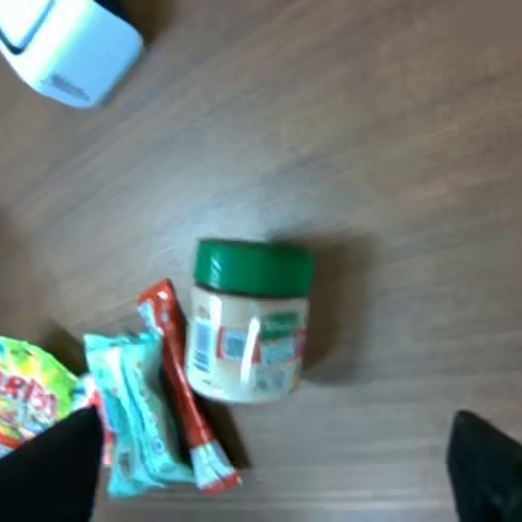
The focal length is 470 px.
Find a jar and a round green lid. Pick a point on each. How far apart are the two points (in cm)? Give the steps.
Jar: pixel (248, 299), depth ≈ 23.8 cm
Round green lid: pixel (242, 267), depth ≈ 23.8 cm
Difference in the image plane ≈ 1.6 cm
Depth difference = 23.8 − 23.8 = 0.0 cm
Distance = √(difference in the image plane² + depth difference²) = √(1.6² + 0.0²) = 1.6 cm
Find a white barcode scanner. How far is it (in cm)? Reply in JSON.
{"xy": [68, 42], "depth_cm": 33.6}
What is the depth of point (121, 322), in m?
0.389
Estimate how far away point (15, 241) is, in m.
0.483
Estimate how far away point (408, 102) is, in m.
0.252
